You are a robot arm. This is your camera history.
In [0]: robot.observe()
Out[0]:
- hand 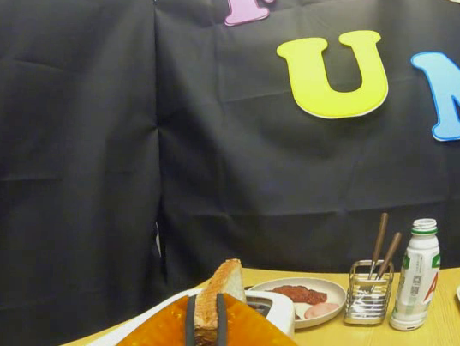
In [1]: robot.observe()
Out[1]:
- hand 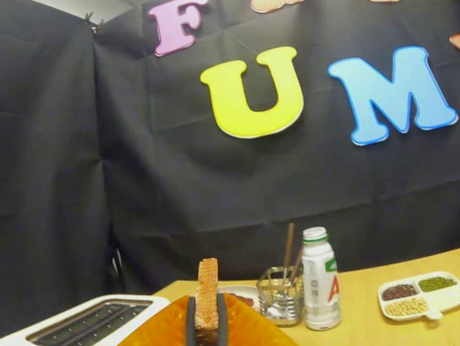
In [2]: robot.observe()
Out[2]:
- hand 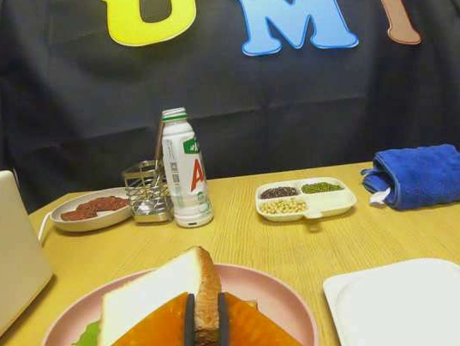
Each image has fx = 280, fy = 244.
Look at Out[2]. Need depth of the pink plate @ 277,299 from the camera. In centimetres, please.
Around 21.6 cm.
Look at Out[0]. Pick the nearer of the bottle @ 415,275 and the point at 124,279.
The bottle @ 415,275.
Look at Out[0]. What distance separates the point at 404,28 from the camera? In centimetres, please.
Around 60.5 cm.
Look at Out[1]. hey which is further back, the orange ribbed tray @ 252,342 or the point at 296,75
The point at 296,75.
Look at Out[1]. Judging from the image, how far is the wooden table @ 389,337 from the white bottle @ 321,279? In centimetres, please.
Around 17.7 cm.
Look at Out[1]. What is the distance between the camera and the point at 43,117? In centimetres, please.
Around 72.6 cm.
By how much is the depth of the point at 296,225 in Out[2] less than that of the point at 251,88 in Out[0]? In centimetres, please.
39.6 cm.
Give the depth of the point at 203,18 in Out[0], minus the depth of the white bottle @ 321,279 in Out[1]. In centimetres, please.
49.8 cm.
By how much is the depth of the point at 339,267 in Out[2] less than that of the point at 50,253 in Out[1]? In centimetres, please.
36.5 cm.
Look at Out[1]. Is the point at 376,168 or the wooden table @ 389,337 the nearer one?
The wooden table @ 389,337.
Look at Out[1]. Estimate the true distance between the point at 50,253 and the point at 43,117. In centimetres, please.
Around 49.2 cm.
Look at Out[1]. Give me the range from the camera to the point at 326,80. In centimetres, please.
Around 75.0 cm.
